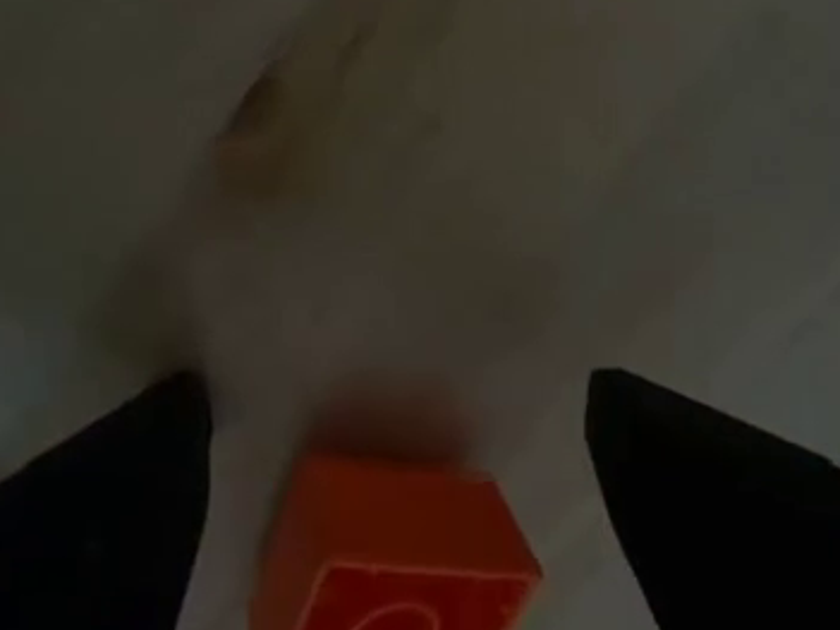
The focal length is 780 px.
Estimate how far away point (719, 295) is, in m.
0.12
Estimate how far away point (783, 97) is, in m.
0.10
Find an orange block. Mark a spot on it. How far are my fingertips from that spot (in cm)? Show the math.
Where the fingertips would meet: pixel (407, 404), depth ≈ 11.0 cm
Orange block: pixel (391, 578), depth ≈ 10.6 cm
Ahead = object depth - fingertip depth = 10.6 - 11.0 = -0.4 cm
Right of the fingertips ≈ -0.2 cm
Down from the fingertips ≈ 2.3 cm
Distance = sqrt(ahead^2 + right^2 + down^2) = sqrt((-0.4)^2 + (-0.2)^2 + 2.3^2) = 2.3 cm
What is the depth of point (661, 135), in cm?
10.2
